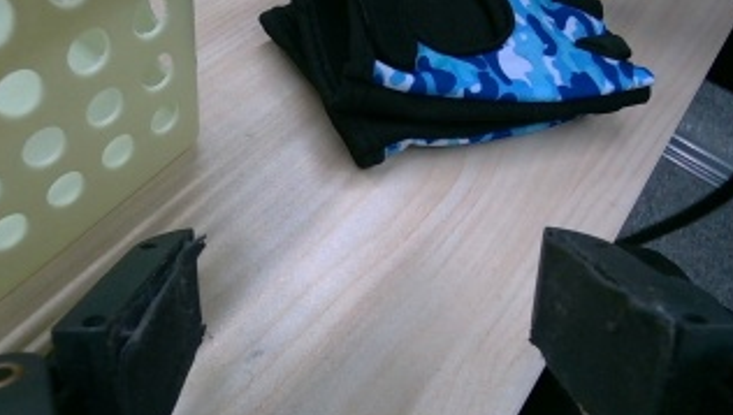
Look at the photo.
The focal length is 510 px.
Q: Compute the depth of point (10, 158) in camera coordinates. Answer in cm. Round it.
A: 9 centimeters from the camera.
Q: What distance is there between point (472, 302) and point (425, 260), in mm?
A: I'd say 17 millimeters.
